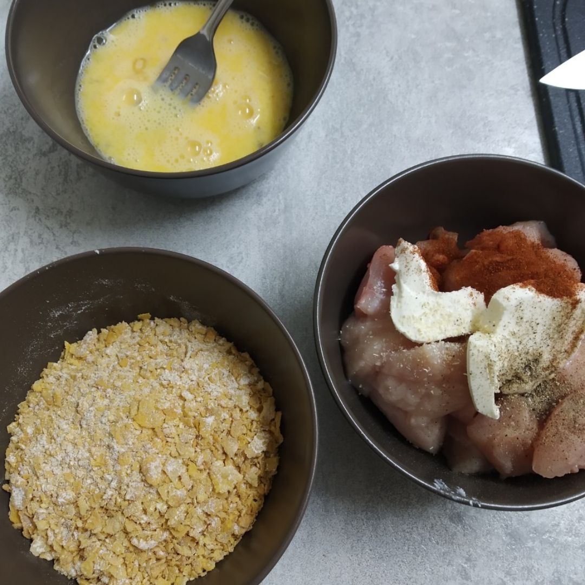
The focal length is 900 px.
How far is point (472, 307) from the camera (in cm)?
41.3
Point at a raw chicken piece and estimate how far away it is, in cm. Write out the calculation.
Position in the image: (512, 264)
Endpoints: (450, 264), (577, 266)
Span in the image = √((577 - 450)² + (266 - 264)²) = 127 px
True span ≈ 6.0 cm
Distance from the camera = focal length × true span / span in the image = 900 × 6.0 / 127 = 42.5 cm
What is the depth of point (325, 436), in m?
0.456
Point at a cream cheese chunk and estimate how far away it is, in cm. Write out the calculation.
Position in the image: (429, 301)
Endpoints: (390, 264), (467, 333)
Span in the image = √((467 - 390)² + (333 - 264)²) = 103 px
True span ≈ 4.8 cm
Distance from the camera = focal length × true span / span in the image = 900 × 4.8 / 103 = 41.9 cm
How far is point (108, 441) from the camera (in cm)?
40.9
